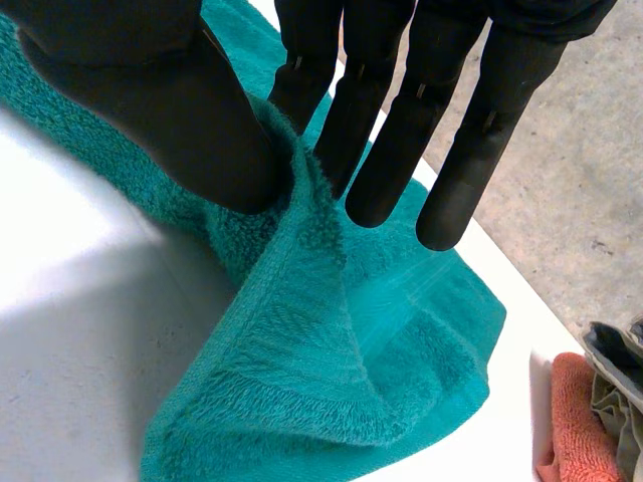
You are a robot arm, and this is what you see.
Along the optical axis, what's the offset from the surface at x=504, y=339 to the surface at x=584, y=46 in cm? Roughly is fine. Say it as you would aloud. -> Fourteen centimetres
Camera distance of the surface at x=528, y=280 in cm? Roughly is fine. Say it as you would aloud. -> Sixty centimetres
Depth of the surface at x=48, y=209 from the viewer in cm? Roughly is fine. Say it as you would aloud. -> Fifteen centimetres
